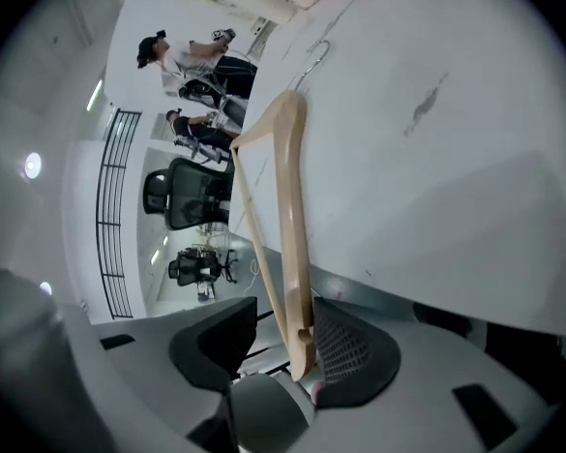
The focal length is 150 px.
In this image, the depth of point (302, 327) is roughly 10.0 cm.
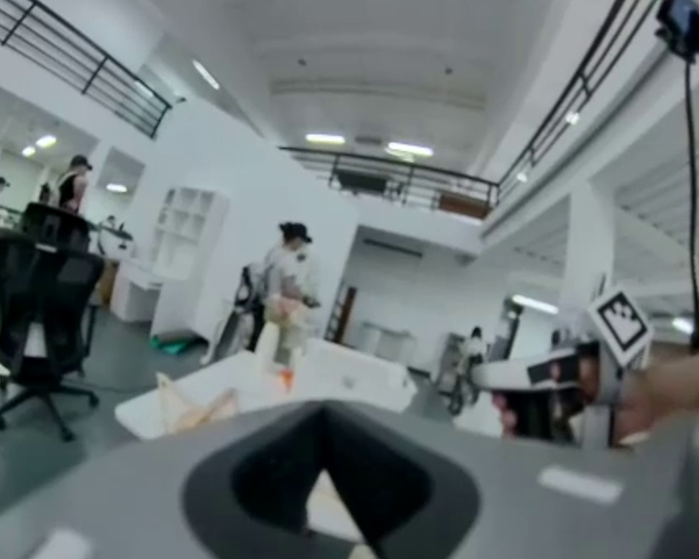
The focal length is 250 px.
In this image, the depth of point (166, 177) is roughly 310.2 cm.
